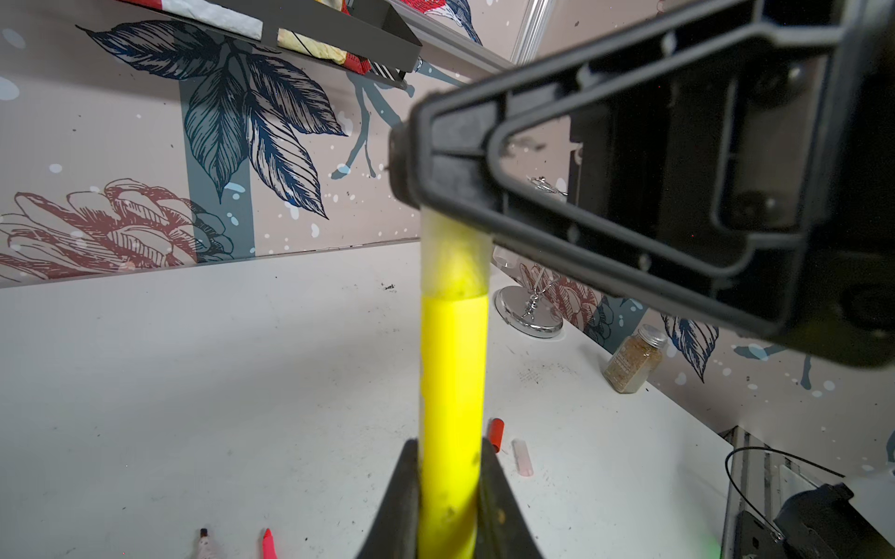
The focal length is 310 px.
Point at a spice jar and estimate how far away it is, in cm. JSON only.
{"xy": [635, 359], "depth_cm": 53.1}
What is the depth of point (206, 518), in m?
0.26
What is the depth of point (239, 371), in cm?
37.2
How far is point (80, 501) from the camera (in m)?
0.24
